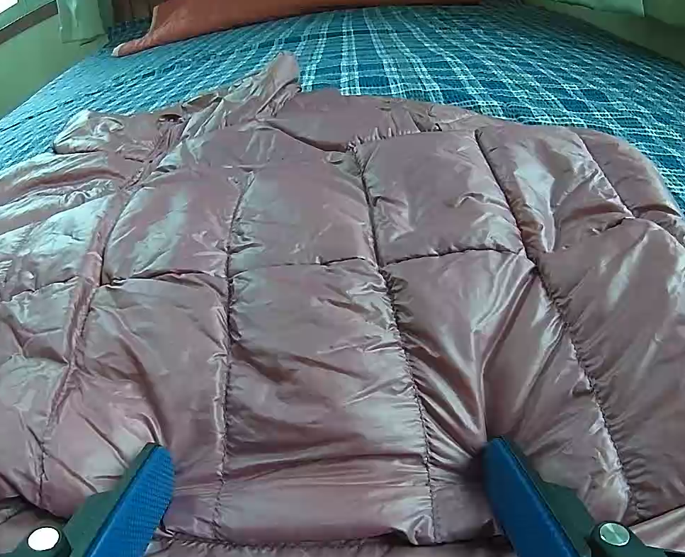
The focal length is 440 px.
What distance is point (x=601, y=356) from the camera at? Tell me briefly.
Somewhere near 4.1in.
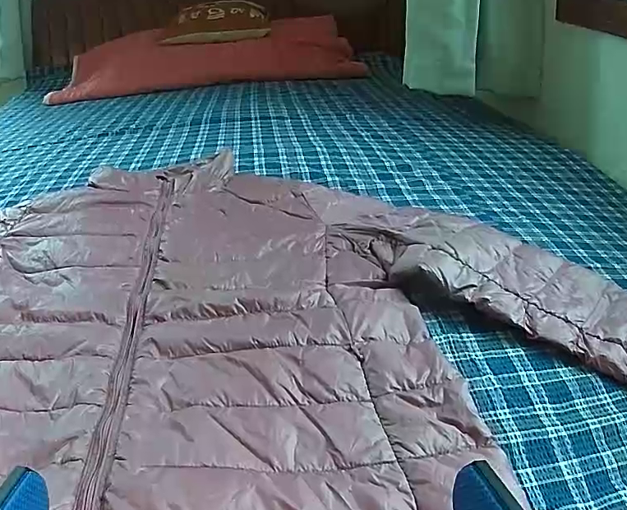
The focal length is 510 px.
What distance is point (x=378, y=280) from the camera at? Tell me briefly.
Somewhere near 18.9in.
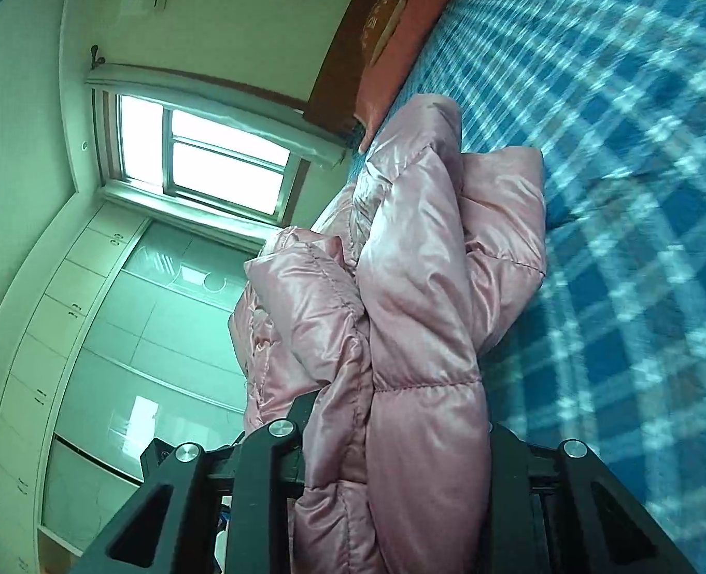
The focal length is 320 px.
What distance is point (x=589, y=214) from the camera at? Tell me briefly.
Somewhere near 4.6in.
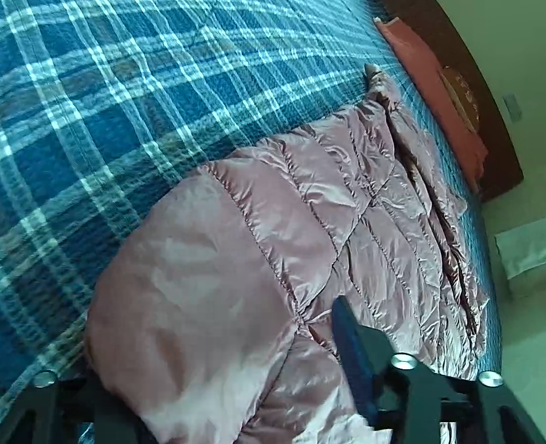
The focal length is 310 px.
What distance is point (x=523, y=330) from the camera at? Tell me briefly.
Somewhere near 33.9in.
